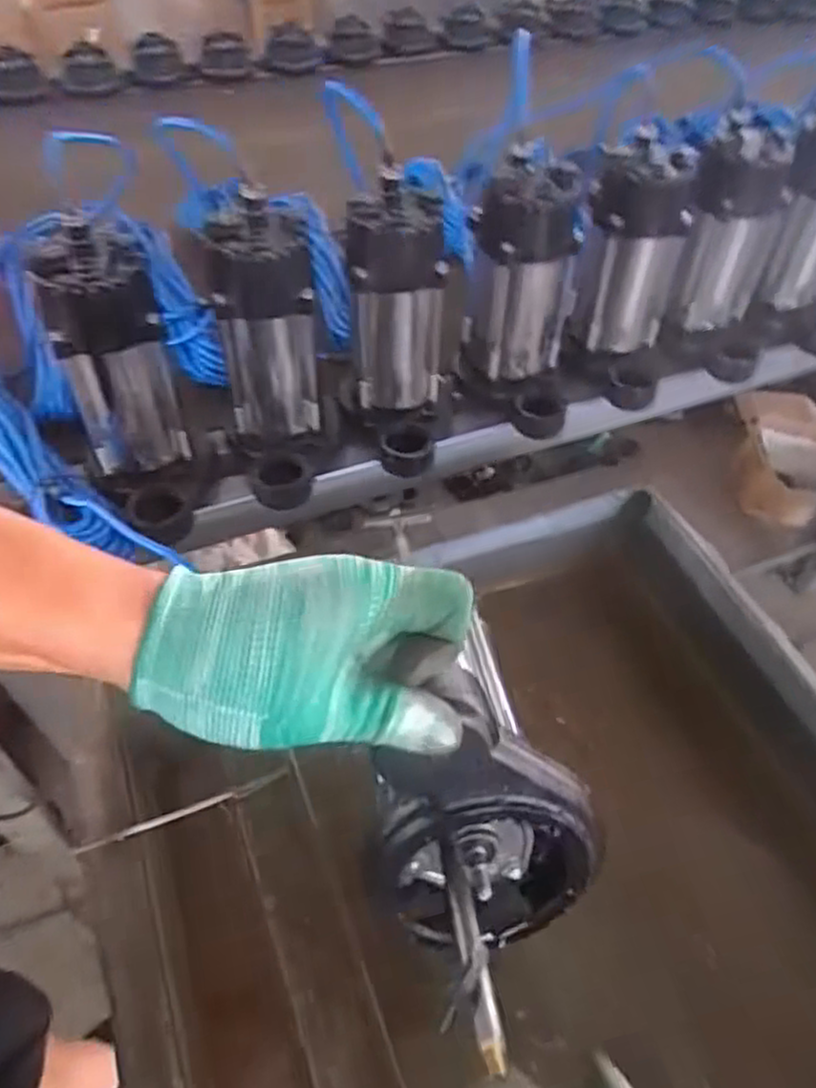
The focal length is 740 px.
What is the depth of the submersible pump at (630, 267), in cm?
79.9
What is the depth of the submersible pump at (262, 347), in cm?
68.2
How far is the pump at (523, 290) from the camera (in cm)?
76.1
